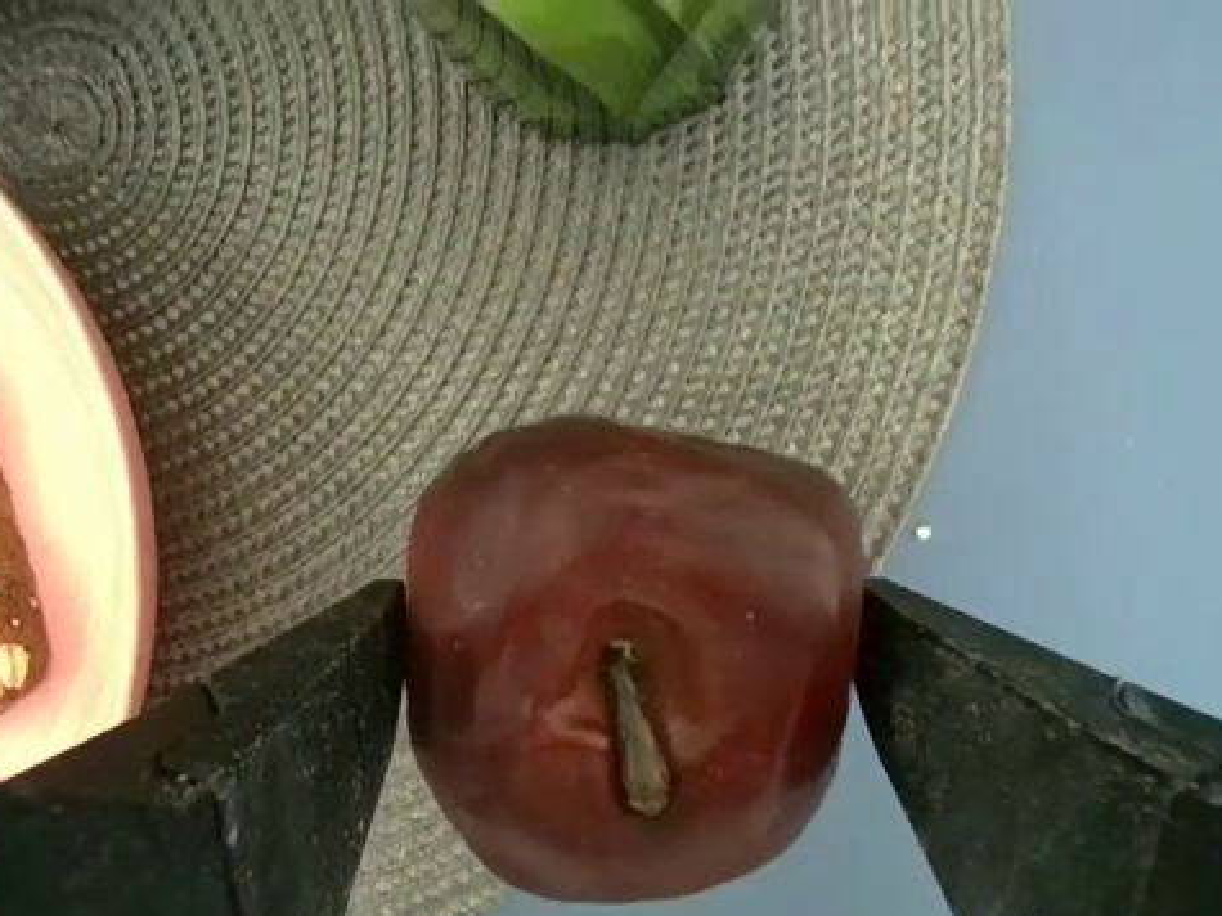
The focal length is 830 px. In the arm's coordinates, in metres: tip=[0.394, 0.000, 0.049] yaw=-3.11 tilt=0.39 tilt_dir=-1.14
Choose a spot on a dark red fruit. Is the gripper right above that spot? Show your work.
Dark red fruit: pixel (634, 672)
Going straight down, the gripper lands at: (622, 609)
Gap right in the picture ≈ 0.003 m
Gap up in the picture ≈ -0.003 m
Picture right, in the arm's axes = (cos(yaw), sin(yaw)) = (cos(-3.11), sin(-3.11)) = (-1.000, -0.032)
Picture up, in the arm's axes = (-sin(yaw), cos(yaw)) = (0.032, -1.000)
Move = gap right * picture right + gap up * picture up = 0.003 * (-1.000, -0.032) + (-0.003) * (0.032, -1.000) = (-0.003, 0.003) m
Target = tip + move = (0.394, 0.000) + (-0.003, 0.003) = (0.391, 0.003) m
Distance to move = sqrt((-0.003)^2 + 0.003^2) = 0.004 m
Lined up (within 0.02 m)? 0.004 < 0.02, so yes
